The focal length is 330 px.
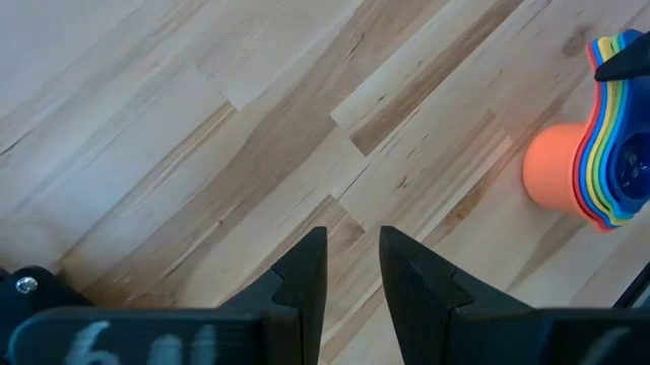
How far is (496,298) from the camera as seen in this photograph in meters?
0.062

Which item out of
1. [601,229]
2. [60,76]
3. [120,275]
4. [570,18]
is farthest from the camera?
[570,18]

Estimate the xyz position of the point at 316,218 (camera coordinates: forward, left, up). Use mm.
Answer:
(254, 8, -25)

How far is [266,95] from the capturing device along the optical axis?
23.4cm

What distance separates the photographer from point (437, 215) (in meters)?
0.282

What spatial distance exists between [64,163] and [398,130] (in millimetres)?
233

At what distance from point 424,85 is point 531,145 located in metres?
0.116

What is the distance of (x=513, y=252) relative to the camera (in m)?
0.309

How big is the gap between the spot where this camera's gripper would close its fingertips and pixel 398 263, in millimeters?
25

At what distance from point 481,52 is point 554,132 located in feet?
0.301

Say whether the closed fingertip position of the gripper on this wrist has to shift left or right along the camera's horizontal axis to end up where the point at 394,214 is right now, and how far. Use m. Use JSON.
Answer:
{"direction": "right", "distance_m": 0.045}

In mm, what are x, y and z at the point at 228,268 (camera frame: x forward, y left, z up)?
(240, 72, -61)

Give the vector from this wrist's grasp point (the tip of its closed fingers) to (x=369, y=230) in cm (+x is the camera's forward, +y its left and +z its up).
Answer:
(15.7, -2.4, -1.8)

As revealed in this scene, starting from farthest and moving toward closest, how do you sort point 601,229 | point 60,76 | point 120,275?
1. point 601,229
2. point 120,275
3. point 60,76

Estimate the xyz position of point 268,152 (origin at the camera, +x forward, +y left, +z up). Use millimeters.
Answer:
(239, 42, 24)

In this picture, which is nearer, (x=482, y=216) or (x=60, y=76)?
(x=60, y=76)

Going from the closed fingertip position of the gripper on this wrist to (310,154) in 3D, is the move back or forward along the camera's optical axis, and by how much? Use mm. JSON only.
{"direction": "forward", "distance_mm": 137}

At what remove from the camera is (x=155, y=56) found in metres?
0.213

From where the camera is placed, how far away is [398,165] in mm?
267

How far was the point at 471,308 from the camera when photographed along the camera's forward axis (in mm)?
58

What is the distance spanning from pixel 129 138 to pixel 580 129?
12.97 inches

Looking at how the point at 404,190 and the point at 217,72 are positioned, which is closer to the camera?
the point at 217,72

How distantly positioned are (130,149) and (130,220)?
47 millimetres

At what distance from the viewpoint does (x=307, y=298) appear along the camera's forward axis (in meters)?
0.063

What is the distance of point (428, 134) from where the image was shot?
0.271 m

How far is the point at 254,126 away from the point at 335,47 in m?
0.084

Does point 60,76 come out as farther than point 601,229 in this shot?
No
